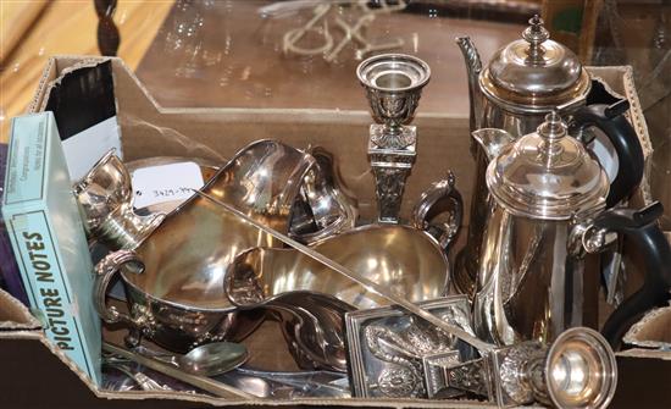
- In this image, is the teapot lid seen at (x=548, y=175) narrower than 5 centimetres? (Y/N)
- N
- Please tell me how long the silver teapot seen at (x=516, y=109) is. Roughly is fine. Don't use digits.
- twenty-one centimetres
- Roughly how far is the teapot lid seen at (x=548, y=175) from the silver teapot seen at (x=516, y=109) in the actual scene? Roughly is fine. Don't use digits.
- thirteen centimetres
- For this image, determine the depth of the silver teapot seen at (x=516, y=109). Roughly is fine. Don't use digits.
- one hundred sixteen centimetres
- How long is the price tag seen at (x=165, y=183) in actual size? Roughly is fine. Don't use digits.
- six centimetres
